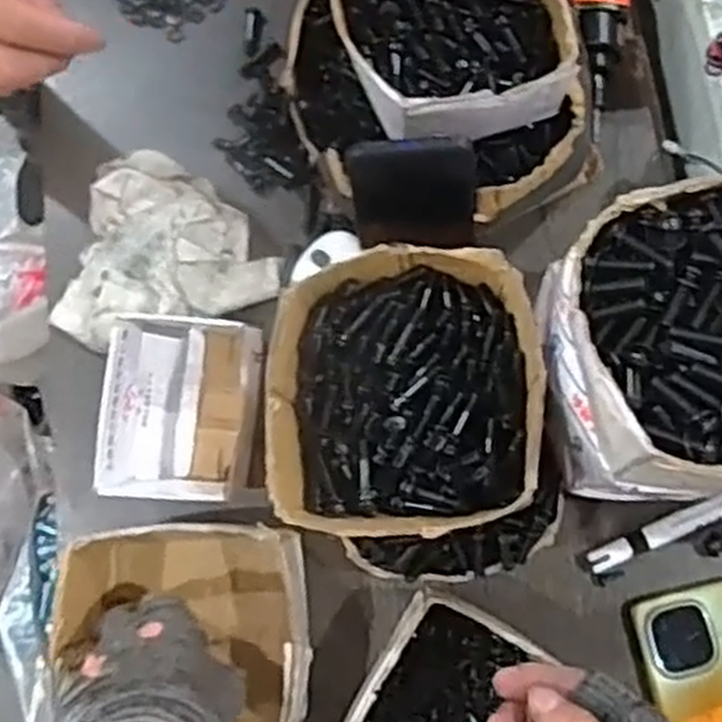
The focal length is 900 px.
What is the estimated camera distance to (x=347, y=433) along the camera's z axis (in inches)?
21.49

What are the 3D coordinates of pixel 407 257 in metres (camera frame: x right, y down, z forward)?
(0.028, -0.063, 0.539)

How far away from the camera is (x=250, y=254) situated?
2.279 ft

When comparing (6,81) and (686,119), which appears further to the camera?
(686,119)

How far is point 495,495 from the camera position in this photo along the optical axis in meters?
0.52

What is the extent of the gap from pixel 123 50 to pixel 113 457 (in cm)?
32.4

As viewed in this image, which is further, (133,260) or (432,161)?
(133,260)

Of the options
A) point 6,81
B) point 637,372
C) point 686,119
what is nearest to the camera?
point 637,372

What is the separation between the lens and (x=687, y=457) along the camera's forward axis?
0.40 metres

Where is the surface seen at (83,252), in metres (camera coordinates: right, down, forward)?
(-0.203, -0.083, 0.682)

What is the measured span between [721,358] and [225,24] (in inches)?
19.82

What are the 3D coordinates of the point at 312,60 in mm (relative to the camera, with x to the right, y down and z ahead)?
(-35, -218, 639)

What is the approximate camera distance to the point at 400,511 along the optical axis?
54.1cm

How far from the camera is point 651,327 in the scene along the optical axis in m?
0.41

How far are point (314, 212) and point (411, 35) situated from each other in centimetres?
16.5

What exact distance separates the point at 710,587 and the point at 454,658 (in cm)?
18.1

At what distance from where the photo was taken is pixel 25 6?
1.613 feet

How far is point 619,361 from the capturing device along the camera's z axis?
416mm

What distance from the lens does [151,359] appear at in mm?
664

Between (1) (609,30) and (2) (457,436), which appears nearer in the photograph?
(2) (457,436)

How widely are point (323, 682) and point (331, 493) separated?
6.43 inches

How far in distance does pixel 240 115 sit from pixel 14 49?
0.726ft

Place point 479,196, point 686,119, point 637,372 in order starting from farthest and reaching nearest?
point 686,119, point 479,196, point 637,372
